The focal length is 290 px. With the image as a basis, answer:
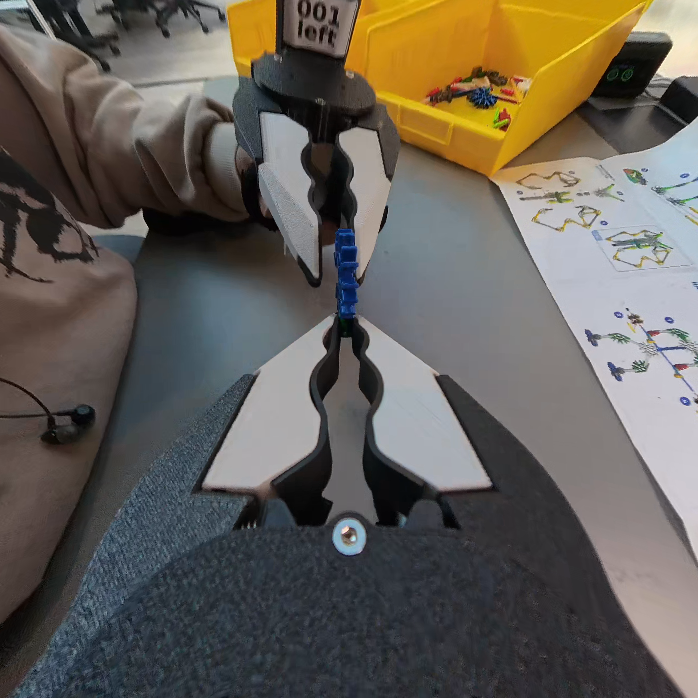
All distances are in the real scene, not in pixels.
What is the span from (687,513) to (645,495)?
22mm

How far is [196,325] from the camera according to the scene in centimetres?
26.4

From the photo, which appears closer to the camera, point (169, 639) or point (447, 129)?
point (169, 639)

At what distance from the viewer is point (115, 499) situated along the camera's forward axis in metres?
0.194

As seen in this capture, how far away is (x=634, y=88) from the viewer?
1.388 ft

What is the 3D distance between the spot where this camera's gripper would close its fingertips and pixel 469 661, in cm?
12.8

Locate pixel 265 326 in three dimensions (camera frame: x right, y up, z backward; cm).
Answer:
(-7.4, 2.0, -25.9)

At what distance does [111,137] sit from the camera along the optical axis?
263 millimetres

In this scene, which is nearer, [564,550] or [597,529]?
[564,550]

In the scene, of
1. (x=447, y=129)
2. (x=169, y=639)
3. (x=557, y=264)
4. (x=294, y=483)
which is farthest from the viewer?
(x=447, y=129)

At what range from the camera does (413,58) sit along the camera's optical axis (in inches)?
15.76

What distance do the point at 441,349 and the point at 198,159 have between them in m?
0.266

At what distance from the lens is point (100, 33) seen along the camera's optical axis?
292.4cm

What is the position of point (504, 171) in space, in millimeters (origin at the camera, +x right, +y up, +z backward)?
(190, 216, -357)

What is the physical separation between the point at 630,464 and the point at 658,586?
0.210 ft

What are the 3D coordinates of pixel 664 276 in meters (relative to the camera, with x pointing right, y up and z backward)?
(0.285, 0.066, -0.265)

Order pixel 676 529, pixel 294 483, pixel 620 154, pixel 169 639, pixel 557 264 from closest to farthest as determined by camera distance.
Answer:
pixel 169 639 < pixel 294 483 < pixel 676 529 < pixel 557 264 < pixel 620 154

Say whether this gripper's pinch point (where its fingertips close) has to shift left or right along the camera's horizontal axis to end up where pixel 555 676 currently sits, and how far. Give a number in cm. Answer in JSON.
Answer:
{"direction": "right", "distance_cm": 2.7}

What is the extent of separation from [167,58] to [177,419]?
377.8 centimetres

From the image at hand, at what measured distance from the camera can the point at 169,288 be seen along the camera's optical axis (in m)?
0.287

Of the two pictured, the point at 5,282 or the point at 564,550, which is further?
the point at 5,282

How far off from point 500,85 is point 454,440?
63.0 centimetres

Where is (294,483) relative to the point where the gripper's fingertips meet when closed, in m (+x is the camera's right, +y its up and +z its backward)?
(-0.012, -0.045, 0.086)

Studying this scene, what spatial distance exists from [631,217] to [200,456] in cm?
43.3

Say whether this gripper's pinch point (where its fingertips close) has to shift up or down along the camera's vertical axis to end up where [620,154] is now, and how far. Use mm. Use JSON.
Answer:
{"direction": "up", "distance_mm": 229}

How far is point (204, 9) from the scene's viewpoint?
3096 mm

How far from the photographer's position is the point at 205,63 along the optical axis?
8.030ft
